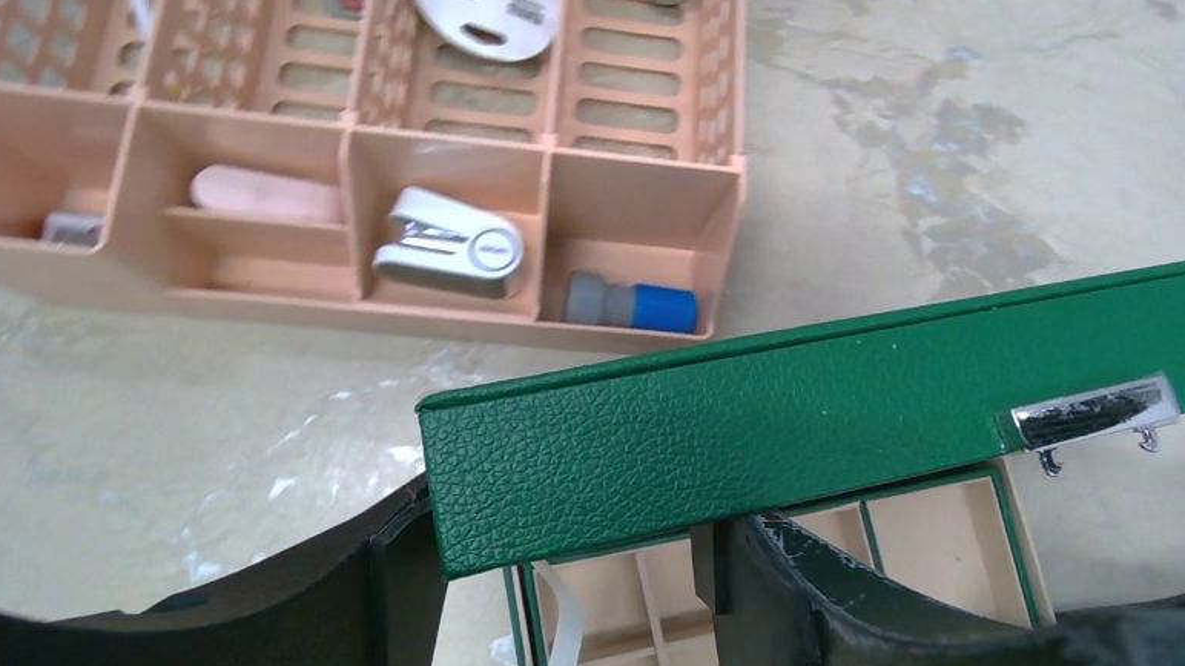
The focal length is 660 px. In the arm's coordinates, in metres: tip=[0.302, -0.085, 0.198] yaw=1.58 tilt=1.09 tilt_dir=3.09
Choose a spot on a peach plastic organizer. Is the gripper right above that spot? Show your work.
Peach plastic organizer: pixel (109, 111)
Where the gripper would land: (584, 481)
Gap right in the picture: about -0.186 m
Gap up in the picture: about 0.150 m
Picture right, in the arm's axes = (cos(yaw), sin(yaw)) = (cos(1.58), sin(1.58)) = (-0.009, 1.000)
Picture up, in the arm's axes = (-sin(yaw), cos(yaw)) = (-1.000, -0.009)
Move = gap right * picture right + gap up * picture up = -0.186 * (-0.009, 1.000) + 0.150 * (-1.000, -0.009) = (-0.148, -0.187) m
Goal = tip + move = (0.302, -0.085) + (-0.148, -0.187) = (0.154, -0.272) m
Distance to move = sqrt((-0.148)^2 + (-0.187)^2) = 0.238 m
Lined up (within 0.02 m)? 0.238 >= 0.02, so no
